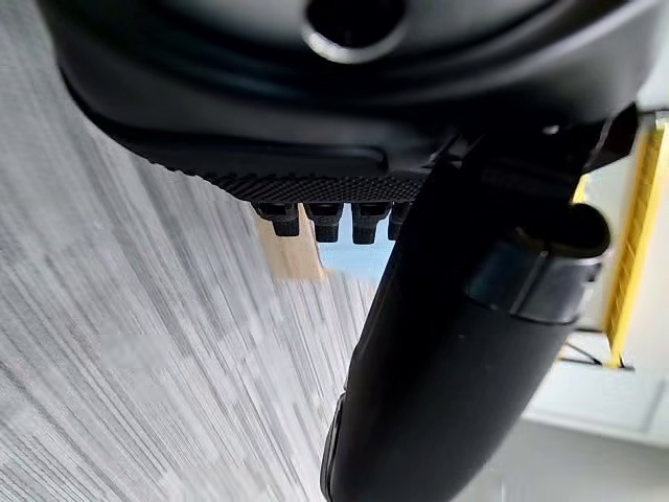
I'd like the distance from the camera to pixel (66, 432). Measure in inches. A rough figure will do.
Depth: 22 inches.
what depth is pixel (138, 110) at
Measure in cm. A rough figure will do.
The depth is 6 centimeters.
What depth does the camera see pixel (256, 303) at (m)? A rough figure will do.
Roughly 0.94 meters.
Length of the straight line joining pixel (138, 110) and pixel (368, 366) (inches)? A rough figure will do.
Straight line: 3 inches.
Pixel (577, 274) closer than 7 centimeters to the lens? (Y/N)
Y
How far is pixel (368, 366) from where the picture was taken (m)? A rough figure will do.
Maybe 0.07 meters.
